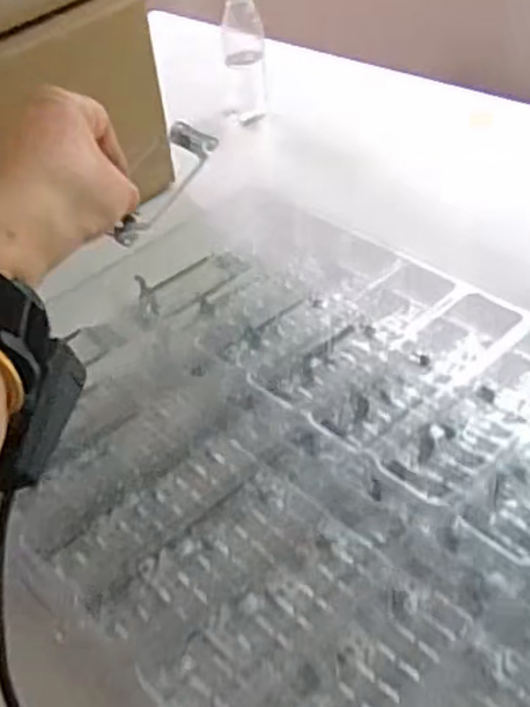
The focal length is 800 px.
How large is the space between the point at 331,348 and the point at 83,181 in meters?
0.248

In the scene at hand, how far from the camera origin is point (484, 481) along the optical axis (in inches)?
18.30

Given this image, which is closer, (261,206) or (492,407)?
(492,407)

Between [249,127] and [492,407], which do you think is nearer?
[492,407]

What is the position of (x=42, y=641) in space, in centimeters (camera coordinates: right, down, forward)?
(-13.5, 17.5, 47.8)

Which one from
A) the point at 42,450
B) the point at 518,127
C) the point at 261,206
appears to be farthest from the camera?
the point at 518,127

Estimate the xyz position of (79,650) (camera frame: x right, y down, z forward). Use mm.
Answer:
(-114, 183, 485)

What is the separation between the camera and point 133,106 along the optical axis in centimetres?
84.7

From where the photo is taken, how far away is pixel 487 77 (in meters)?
1.665

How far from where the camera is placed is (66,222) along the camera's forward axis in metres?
0.354

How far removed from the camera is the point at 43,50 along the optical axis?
78.7cm

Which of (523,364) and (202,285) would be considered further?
(202,285)

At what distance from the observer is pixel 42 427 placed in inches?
13.87

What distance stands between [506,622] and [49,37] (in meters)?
0.676

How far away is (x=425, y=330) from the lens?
1.859 ft

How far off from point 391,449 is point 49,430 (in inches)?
8.60

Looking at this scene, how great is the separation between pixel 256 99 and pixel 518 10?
2.681ft

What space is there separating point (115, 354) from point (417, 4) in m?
1.459

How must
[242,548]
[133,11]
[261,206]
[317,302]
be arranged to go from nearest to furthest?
1. [242,548]
2. [317,302]
3. [261,206]
4. [133,11]

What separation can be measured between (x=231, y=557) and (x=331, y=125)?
0.695 meters

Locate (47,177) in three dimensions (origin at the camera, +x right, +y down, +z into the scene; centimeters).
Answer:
(-9.5, -7.7, 34.5)

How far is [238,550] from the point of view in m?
0.441

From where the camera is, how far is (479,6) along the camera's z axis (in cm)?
163.7
